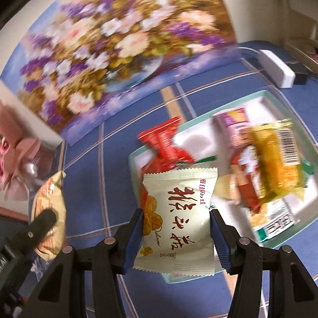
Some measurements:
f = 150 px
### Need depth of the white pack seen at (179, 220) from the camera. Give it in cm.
Roughly 9.7 cm

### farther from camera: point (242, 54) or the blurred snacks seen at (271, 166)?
Point (242, 54)

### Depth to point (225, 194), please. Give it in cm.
Roughly 18.0 cm

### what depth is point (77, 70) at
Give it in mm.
Roughly 285 mm

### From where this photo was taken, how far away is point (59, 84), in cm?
Roughly 29.7 cm

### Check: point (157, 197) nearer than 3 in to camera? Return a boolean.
False

